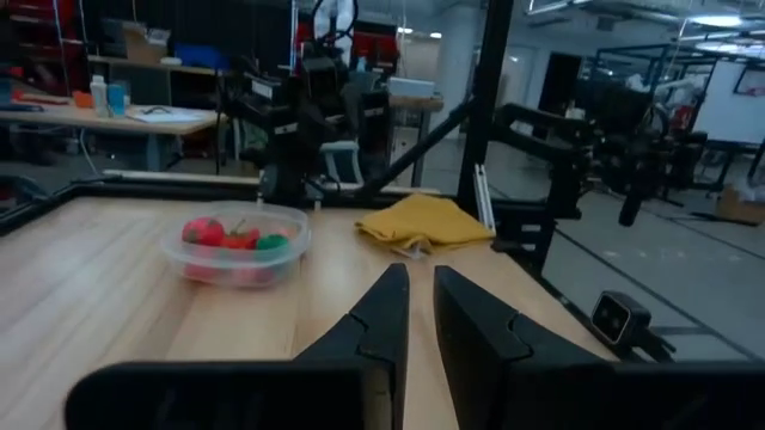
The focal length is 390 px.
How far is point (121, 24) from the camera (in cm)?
344.0
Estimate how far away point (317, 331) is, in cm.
39.3
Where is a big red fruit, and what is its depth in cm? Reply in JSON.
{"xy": [203, 231], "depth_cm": 47.4}
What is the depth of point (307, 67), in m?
0.57
